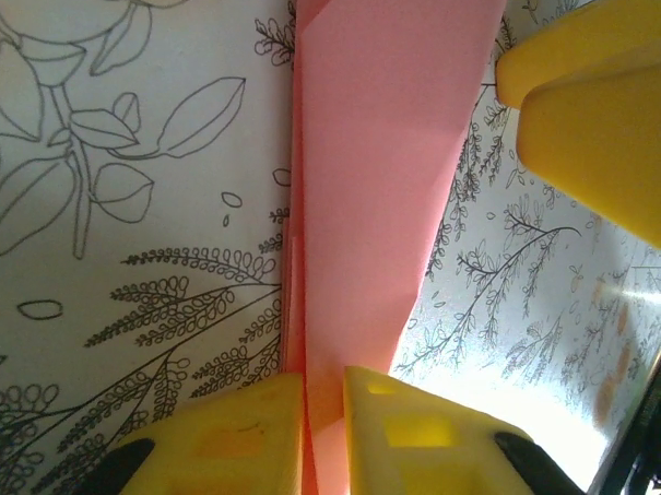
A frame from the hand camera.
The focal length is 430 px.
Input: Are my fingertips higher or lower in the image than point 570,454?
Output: Higher.
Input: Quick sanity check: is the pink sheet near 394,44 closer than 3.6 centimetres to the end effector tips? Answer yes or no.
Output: No.
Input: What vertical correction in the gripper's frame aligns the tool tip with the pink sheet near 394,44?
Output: Up 6.8 centimetres.
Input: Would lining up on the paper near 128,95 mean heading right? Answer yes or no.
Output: No.
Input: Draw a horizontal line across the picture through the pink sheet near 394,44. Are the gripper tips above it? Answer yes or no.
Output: No.
